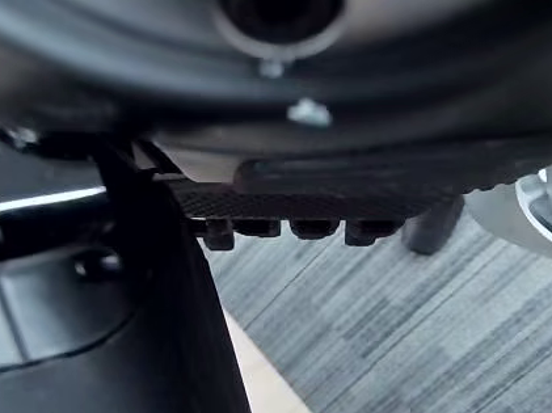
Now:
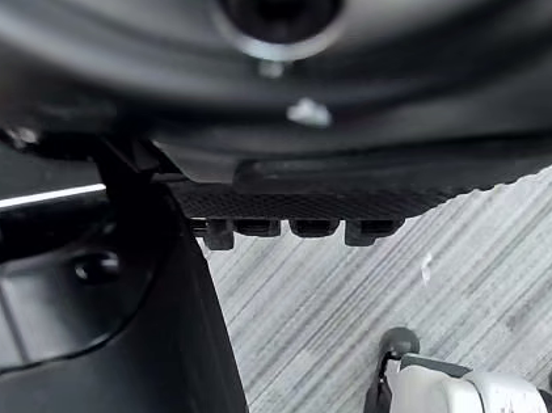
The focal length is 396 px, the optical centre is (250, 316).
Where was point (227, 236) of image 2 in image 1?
on the gripper
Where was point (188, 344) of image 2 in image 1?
on the gripper
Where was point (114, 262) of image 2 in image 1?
on the gripper
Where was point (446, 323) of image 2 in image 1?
out of view
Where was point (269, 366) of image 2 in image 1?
hidden
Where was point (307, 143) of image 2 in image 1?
on the gripper
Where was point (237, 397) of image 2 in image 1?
on the gripper
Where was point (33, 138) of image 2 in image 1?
on the gripper
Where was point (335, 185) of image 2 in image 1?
on the gripper
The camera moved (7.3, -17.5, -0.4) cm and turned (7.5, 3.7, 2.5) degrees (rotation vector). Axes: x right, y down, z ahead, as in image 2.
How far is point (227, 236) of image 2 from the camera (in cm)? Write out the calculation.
Match in image 1: it moves with the camera, so can't triangulate
Depth ~ 12.0 cm
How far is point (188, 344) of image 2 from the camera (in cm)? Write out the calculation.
Match in image 1: it moves with the camera, so can't triangulate
Depth ~ 5.8 cm
